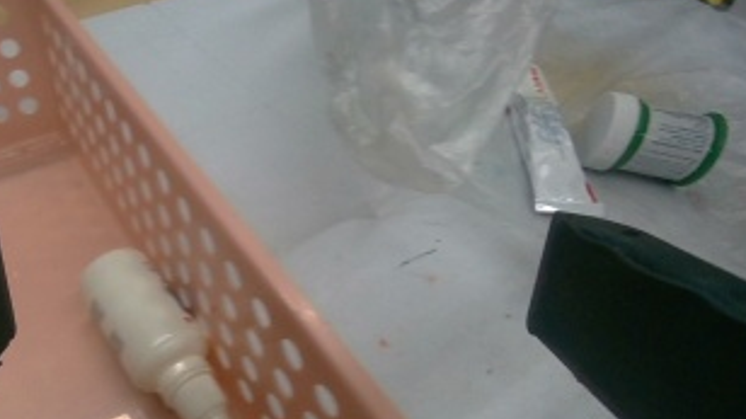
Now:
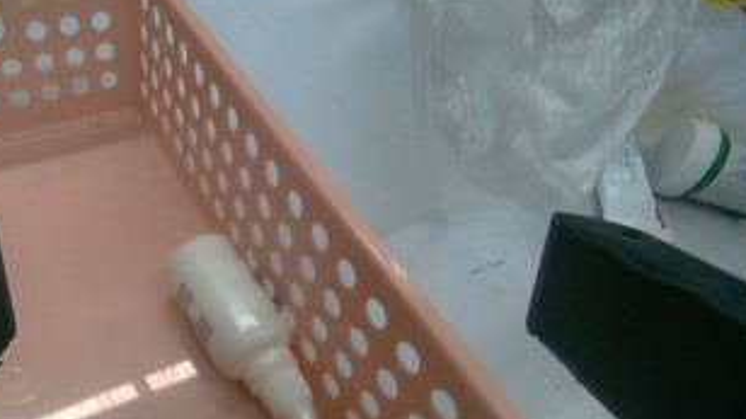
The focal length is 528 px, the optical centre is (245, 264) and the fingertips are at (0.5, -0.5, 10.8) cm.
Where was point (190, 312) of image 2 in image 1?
[102, 328]
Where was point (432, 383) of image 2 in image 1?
[314, 381]
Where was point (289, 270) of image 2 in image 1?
[193, 277]
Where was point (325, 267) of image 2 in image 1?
[217, 272]
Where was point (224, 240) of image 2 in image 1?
[136, 254]
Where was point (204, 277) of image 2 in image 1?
[113, 292]
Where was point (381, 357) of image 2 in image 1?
[274, 358]
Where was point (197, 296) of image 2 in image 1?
[107, 312]
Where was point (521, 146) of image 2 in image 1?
[398, 133]
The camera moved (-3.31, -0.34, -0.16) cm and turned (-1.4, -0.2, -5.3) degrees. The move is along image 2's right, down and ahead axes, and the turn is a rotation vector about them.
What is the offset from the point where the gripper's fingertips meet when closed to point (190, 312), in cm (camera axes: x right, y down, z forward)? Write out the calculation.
In image 1: (102, 328)
Lens distortion: small
Corrected for the turn = (102, 328) rotated by (1.4, 0.2, 5.3) degrees = (100, 302)
Disparity in x = 100 - 190 = -90 px
Pixels from centre = 100 - 245 = -145 px
Depth = (focal length * move right - pixels from centre * move ahead) / disparity = (528 * (-3.31) - (-145) * (-0.16)) / (-90) = (-1747.68 - 23.2) / (-90) = -1770.88 / (-90) = 19.7 cm
Right of the camera = (x - centre x) * depth / focal length = (190 - 245) * 19.7 / 528 = -2.1 cm
Down from the camera = (y - centre y) * depth / focal length = (312 - 264) * 19.7 / 528 = 1.8 cm
Offset = (right, down, depth) - fingertips = (-2.1, 1.8, 19.7) - (0.5, -0.5, 10.8) = (-2.6, 2.3, 8.9) cm
Is that point where the fingertips would close? no
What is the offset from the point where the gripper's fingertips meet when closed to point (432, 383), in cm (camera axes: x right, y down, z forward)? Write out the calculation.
In image 1: (314, 381)
Lens distortion: small
Corrected for the turn = (314, 381) rotated by (1.4, 0.2, 5.3) degrees = (305, 374)
Disparity in x = 305 - 432 = -127 px
Pixels from centre = 305 - 245 = 60 px
Depth = (focal length * move right - pixels from centre * move ahead) / disparity = (528 * (-3.31) - 60 * (-0.16)) / (-127) = (-1747.68 - (-9.6)) / (-127) = -1738.08 / (-127) = 13.7 cm
Right of the camera = (x - centre x) * depth / focal length = (432 - 245) * 13.7 / 528 = 4.9 cm
Down from the camera = (y - centre y) * depth / focal length = (383 - 264) * 13.7 / 528 = 3.1 cm
Offset = (right, down, depth) - fingertips = (4.9, 3.1, 13.7) - (0.5, -0.5, 10.8) = (4.4, 3.6, 2.9) cm
Is that point where the fingertips would close? no
